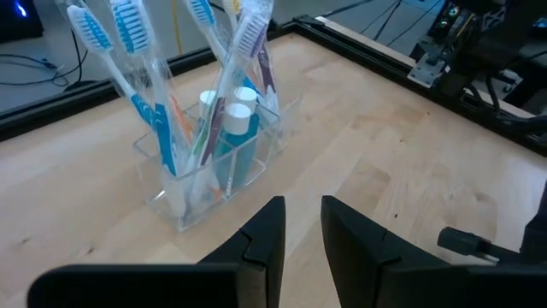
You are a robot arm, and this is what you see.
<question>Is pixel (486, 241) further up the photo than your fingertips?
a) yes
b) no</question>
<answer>b) no</answer>
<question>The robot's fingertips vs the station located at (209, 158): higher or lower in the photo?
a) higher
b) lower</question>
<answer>b) lower</answer>
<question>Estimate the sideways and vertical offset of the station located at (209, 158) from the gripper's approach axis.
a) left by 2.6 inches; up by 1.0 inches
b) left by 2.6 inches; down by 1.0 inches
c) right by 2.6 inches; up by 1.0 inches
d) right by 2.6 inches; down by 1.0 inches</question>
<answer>b) left by 2.6 inches; down by 1.0 inches</answer>
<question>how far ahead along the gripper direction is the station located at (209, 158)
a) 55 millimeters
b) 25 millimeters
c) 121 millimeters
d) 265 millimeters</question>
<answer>c) 121 millimeters</answer>
